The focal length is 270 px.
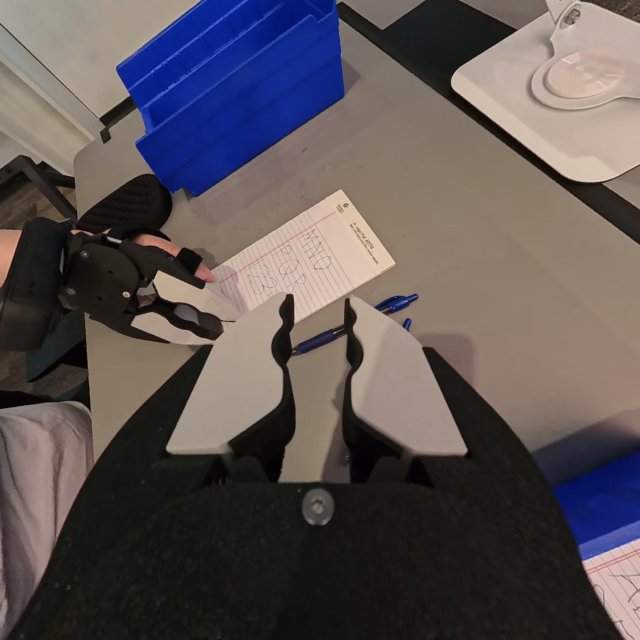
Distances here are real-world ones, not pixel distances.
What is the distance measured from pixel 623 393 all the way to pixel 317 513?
26.5 centimetres

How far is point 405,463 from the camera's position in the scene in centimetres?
6.2

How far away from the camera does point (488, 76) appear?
0.317 meters

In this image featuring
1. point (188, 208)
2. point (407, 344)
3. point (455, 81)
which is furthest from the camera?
point (188, 208)

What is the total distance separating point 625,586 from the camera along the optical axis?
0.542 ft

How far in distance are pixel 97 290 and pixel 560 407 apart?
392mm

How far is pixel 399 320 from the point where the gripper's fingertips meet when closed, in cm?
14.3

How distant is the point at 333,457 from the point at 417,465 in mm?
201

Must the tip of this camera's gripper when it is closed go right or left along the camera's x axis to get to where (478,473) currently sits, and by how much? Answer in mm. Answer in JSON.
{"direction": "right", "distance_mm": 35}

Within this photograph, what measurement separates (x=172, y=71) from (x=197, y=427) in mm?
592

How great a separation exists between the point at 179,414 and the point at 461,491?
0.220 feet

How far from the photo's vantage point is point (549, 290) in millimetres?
232

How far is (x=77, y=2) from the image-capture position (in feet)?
5.429

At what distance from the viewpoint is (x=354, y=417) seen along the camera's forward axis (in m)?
0.069

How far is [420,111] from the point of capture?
336 mm

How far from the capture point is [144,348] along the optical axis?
0.348 m

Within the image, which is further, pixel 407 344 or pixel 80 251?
pixel 80 251

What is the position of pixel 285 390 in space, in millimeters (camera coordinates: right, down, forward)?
(-10, 20, 76)

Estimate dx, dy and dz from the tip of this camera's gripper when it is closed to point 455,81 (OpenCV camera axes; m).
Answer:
(0.166, -0.281, 0.185)

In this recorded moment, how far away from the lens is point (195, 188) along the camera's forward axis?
399 mm

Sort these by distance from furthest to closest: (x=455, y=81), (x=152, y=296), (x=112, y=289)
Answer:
(x=455, y=81), (x=152, y=296), (x=112, y=289)

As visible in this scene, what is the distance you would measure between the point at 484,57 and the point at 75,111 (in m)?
2.644

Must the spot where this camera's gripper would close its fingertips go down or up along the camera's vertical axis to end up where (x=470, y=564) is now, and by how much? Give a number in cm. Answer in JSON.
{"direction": "down", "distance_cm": 4.9}

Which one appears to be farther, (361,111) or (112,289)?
(361,111)

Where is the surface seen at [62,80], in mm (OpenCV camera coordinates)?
(-1798, -1667, 1872)

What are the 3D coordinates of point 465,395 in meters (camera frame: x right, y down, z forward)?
(0.041, 0.021, 0.075)

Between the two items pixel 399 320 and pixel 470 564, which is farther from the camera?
pixel 399 320
